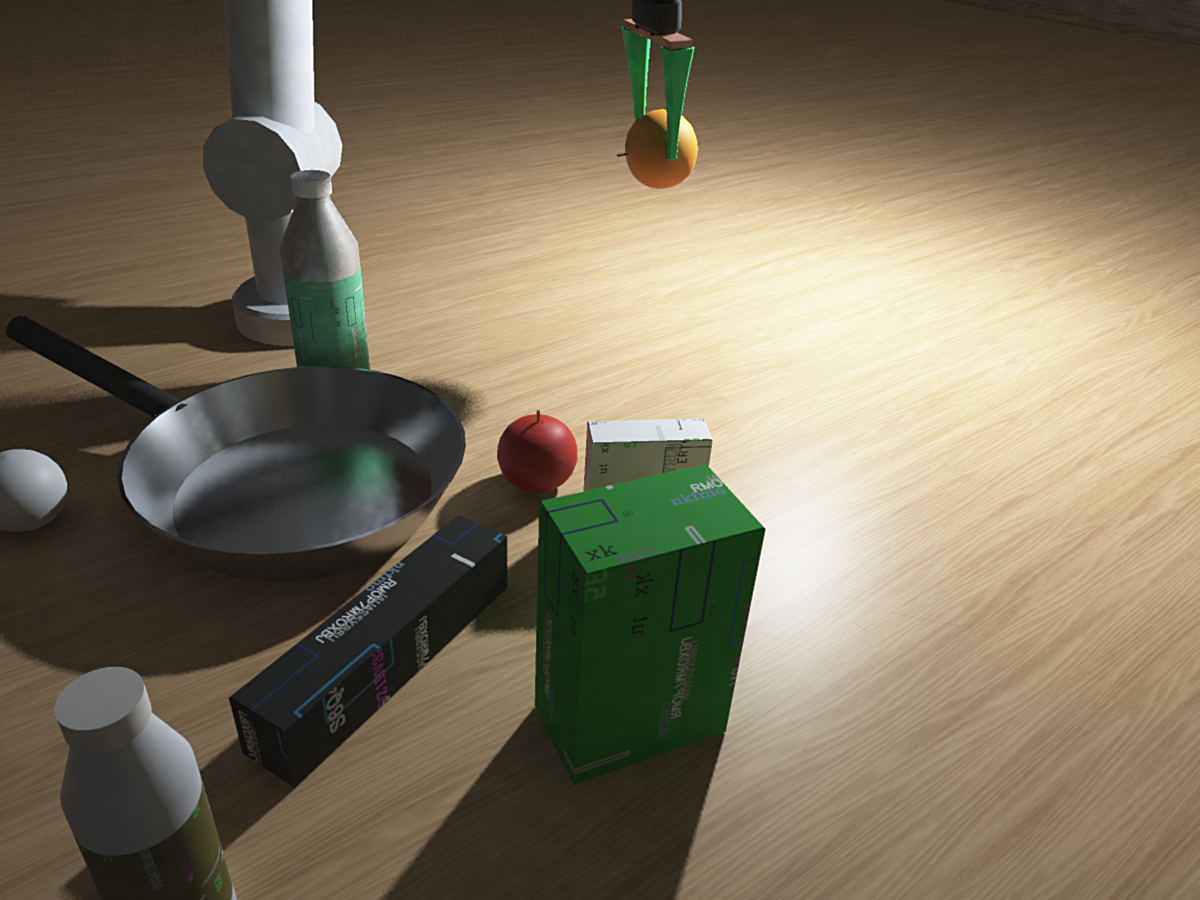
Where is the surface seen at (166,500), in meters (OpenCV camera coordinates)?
(-0.313, 0.036, 0.668)

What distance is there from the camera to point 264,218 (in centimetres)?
82.1

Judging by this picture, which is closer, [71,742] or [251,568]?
[71,742]

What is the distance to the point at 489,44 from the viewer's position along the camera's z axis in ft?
6.977

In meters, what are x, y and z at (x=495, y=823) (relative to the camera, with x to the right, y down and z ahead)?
(-0.054, 0.193, 0.478)

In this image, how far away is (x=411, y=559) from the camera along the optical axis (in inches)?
22.62

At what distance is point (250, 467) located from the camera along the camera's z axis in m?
0.716

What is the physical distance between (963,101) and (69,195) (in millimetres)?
1649

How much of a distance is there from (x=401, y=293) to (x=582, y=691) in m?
0.647

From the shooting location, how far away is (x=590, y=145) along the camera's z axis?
4.920ft

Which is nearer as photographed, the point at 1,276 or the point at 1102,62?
the point at 1,276

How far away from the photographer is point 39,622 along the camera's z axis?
0.576 m

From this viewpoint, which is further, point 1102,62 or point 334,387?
point 1102,62

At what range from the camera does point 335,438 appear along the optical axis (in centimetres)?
75.5

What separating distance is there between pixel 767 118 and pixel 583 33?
0.812m

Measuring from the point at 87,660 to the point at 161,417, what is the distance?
20.9 centimetres

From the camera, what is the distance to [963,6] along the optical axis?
120.60 inches
